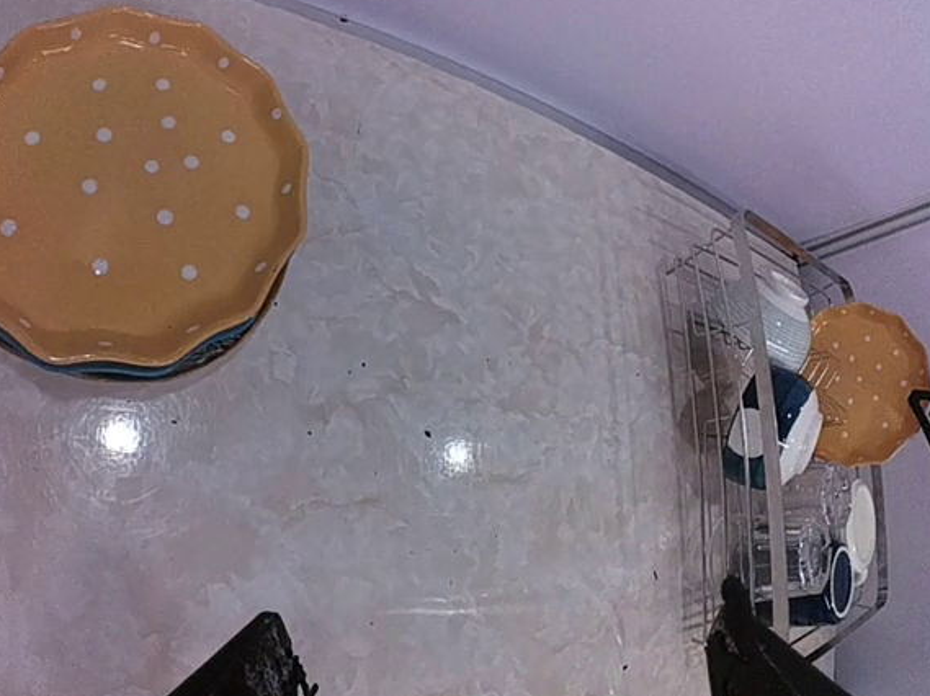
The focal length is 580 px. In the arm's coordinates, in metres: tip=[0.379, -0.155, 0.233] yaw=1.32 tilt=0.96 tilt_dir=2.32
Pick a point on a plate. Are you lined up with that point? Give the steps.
Plate: pixel (139, 157)
Going straight down, the gripper lands at: (233, 566)
Offset right in the picture ≈ -0.082 m
Offset up in the picture ≈ 0.187 m
Picture right, in the arm's axes = (cos(yaw), sin(yaw)) = (cos(1.32), sin(1.32)) = (0.248, 0.969)
Picture up, in the arm's axes = (-sin(yaw), cos(yaw)) = (-0.969, 0.248)
Move = offset right × picture right + offset up × picture up = -0.082 × (0.248, 0.969) + 0.187 × (-0.969, 0.248) = (-0.202, -0.033) m
New position = tip + move = (0.379, -0.155) + (-0.202, -0.033) = (0.177, -0.188) m
Distance to move = √((-0.202)² + (-0.033)²) = 0.205 m
Lined up (within 0.02 m)? 0.205 ≥ 0.02, so no
